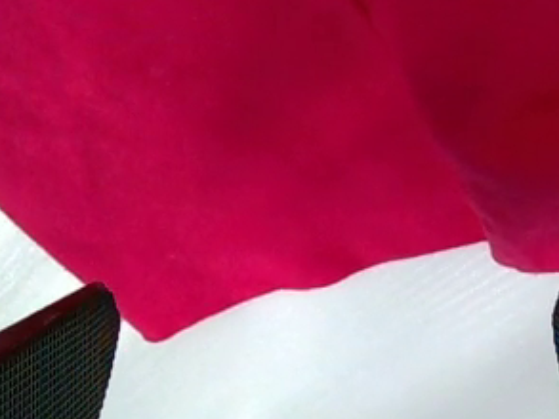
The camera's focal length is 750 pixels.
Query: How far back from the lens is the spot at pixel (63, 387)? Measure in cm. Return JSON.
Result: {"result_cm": 12.5}
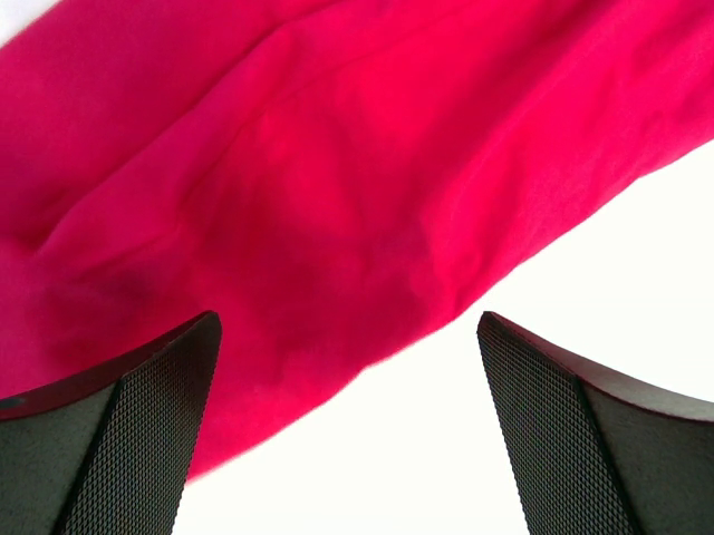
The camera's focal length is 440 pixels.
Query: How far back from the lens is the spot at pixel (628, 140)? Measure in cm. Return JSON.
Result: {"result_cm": 16.8}
